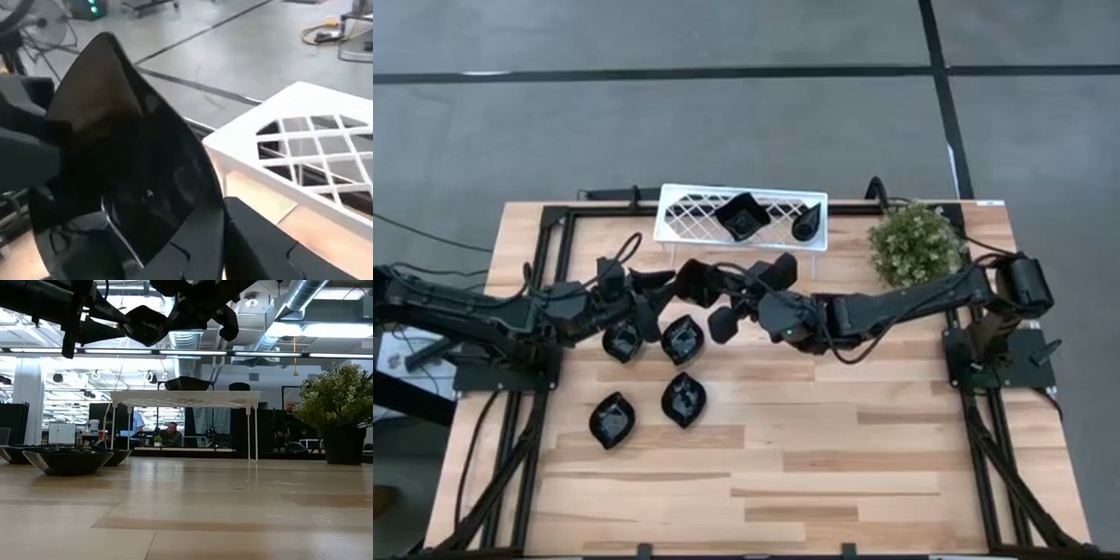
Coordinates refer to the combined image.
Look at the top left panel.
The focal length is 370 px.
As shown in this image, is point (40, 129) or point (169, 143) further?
point (40, 129)

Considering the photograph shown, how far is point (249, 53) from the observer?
2.817 m

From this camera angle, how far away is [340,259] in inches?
14.66

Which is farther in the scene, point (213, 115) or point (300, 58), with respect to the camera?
point (300, 58)

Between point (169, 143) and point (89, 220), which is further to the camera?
point (89, 220)

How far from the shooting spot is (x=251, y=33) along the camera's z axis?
3.130m

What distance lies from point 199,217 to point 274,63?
8.642ft

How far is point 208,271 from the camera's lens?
64 millimetres

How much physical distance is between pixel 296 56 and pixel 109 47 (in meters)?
2.678

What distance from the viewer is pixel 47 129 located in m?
0.172

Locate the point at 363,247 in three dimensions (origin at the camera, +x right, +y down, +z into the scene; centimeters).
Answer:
(18.0, 10.9, 38.0)

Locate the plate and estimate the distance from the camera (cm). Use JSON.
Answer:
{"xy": [124, 146], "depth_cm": 14.3}

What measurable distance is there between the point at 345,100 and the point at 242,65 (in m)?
2.366

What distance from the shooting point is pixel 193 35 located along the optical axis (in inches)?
130.18

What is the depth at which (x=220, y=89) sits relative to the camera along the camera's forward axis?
2384mm

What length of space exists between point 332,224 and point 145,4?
3.939 m

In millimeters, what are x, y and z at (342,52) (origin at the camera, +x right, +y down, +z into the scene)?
(1066, -599, 2579)

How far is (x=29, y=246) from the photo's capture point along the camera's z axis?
0.449 meters
